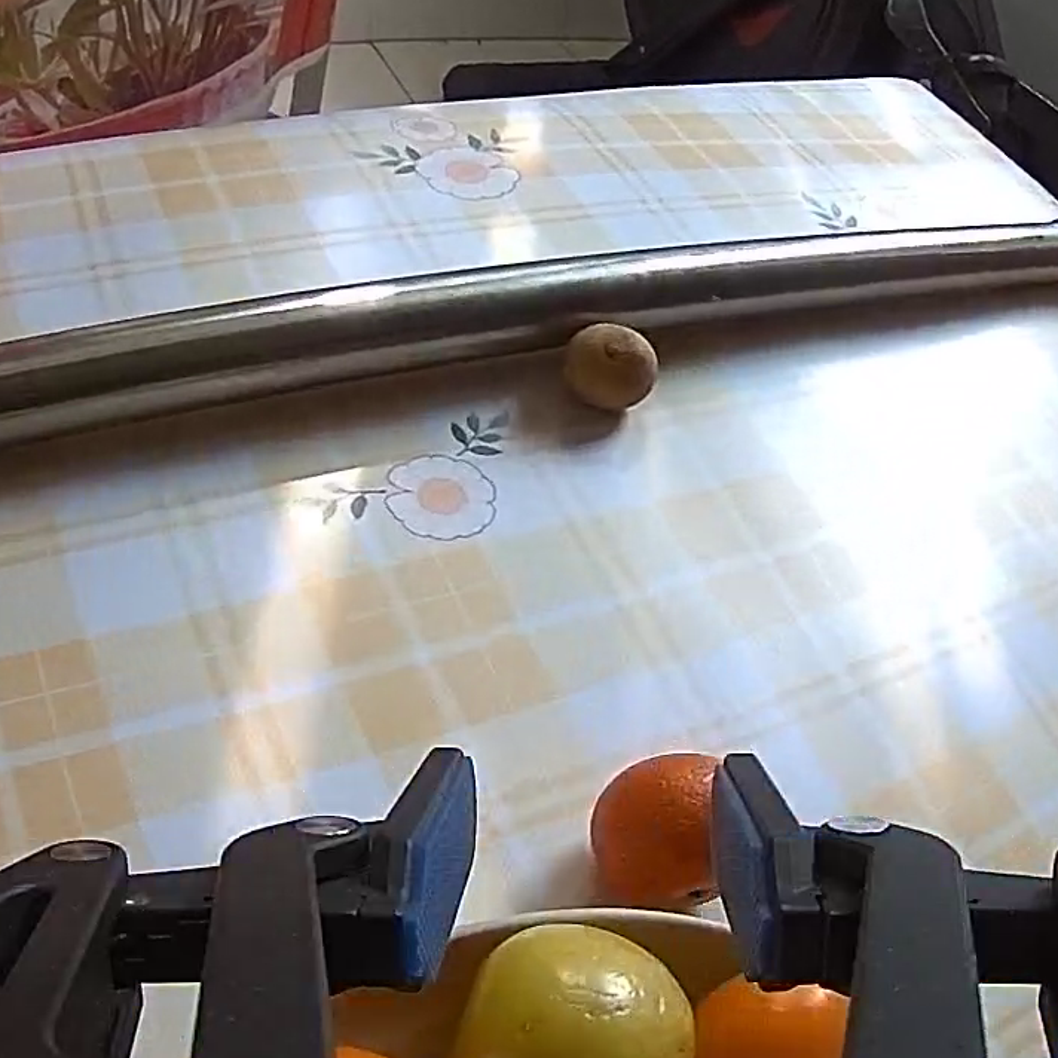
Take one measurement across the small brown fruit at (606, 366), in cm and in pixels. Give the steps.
Real span ≈ 2.9 cm
Edge pixels: (567, 347), (653, 390)
Span in the image = sqrt((653 - 567)^2 + (390 - 347)^2) = 96 px
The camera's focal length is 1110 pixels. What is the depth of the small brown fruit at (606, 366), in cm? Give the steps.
Distance = focal length * real span / span in the image = 1110 * 2.9 / 96 = 33.5 cm
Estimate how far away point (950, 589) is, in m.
0.327
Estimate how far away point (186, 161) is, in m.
0.372
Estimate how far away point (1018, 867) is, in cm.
26.7
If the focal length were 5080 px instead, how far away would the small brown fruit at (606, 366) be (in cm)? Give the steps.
Distance = focal length * real span / span in the image = 5080 * 2.9 / 96 = 153.5 cm
